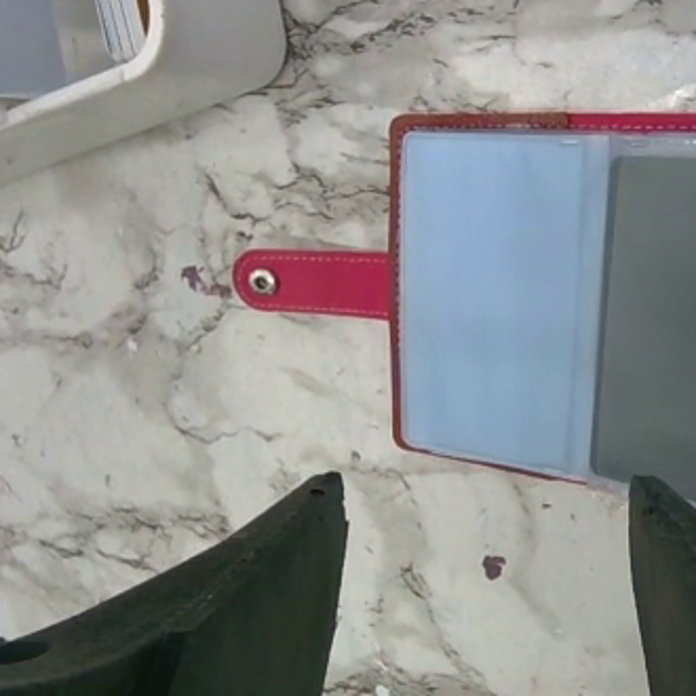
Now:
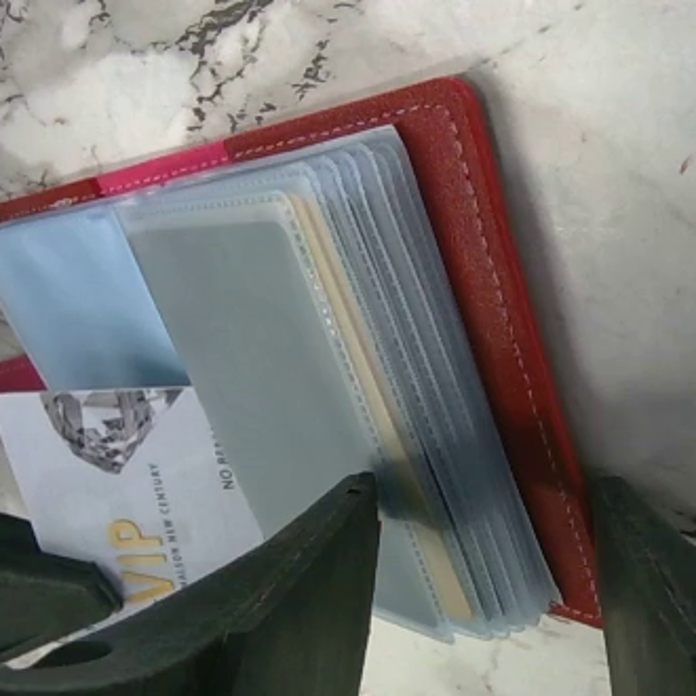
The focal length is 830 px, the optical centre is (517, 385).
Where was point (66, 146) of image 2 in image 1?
[537, 85]
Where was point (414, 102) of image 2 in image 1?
out of view
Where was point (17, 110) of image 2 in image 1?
[499, 47]
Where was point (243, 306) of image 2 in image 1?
out of view
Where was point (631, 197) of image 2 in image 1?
out of view
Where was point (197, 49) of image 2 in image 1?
out of view
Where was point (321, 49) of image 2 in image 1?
out of view
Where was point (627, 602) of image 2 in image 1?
on the gripper
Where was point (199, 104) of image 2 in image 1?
out of view
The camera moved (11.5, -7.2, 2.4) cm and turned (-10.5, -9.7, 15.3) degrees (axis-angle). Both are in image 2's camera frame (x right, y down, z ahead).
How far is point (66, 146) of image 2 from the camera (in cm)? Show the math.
In image 1: (537, 85)
Lens distortion: small
Without the rotation = (537, 85) rotated by (10.5, 9.7, -15.3) degrees = (576, -118)
Disparity in x = 576 - 66 = 510 px
Pixels from centre = 576 - 517 = 59 px
Depth = (focal length * move right - pixels from centre * move ahead) / disparity = (830 * 11.5 - 59 * 2.4) / 510 = (9545 - 141.6) / 510 = 9403.4 / 510 = 18.4 cm
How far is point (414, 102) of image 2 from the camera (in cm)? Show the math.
In image 1: out of view, so can't triangulate
Estimated depth ~ 12.4 cm
